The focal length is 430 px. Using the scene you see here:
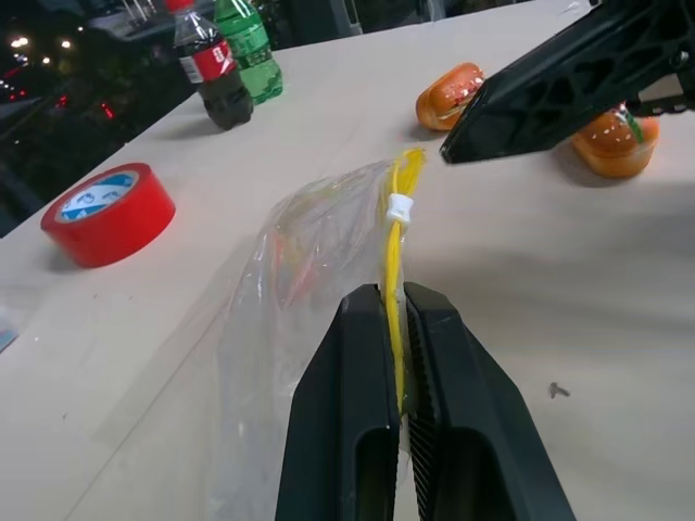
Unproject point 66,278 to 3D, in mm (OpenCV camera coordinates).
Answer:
(-248, 11, 381)

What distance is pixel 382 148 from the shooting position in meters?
0.384

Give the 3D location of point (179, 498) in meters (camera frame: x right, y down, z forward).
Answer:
(-0.075, 0.106, 0.194)

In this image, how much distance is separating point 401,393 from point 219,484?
0.515ft

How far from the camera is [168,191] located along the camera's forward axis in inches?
17.86

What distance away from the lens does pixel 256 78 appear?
21.78 inches

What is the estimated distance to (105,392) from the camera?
10.25 inches

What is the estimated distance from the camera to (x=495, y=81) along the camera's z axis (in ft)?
0.406

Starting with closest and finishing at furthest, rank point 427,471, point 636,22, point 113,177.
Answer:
point 427,471
point 636,22
point 113,177

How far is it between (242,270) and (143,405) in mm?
109

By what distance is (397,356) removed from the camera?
0.247 feet

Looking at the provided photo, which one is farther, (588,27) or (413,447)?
(588,27)

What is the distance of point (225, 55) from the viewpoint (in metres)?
0.488

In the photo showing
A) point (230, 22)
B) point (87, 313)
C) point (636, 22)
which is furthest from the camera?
point (230, 22)

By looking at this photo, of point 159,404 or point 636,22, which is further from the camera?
point 159,404

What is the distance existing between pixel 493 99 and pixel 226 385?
192 millimetres

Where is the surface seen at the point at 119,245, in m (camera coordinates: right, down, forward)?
(-0.195, -0.018, 0.372)

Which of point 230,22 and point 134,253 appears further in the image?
point 230,22

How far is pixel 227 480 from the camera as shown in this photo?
7.55 inches

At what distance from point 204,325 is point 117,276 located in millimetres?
131

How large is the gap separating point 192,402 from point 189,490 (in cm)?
4.9

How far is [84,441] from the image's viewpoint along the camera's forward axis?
0.779ft
